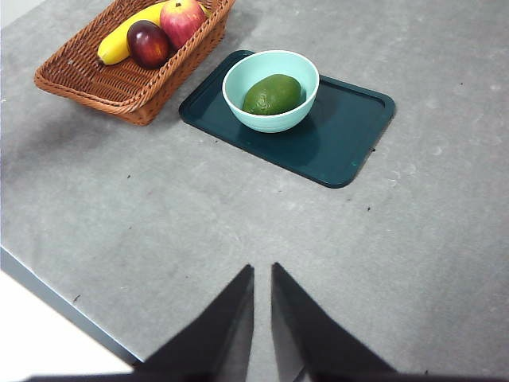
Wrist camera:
Not the length, the width: how wide is the pale teal ceramic bowl? (in metres)
Answer: approx. 0.116 m
which is nearer, the red-orange round fruit seen at (x=181, y=19) or the grey worktop
Answer: the grey worktop
How far back from the lens is the dark teal rectangular tray? (in metres)
Answer: approx. 0.463 m
Order the pale teal ceramic bowl and the brown woven wicker basket by distance to the camera: which is closest?
Answer: the pale teal ceramic bowl
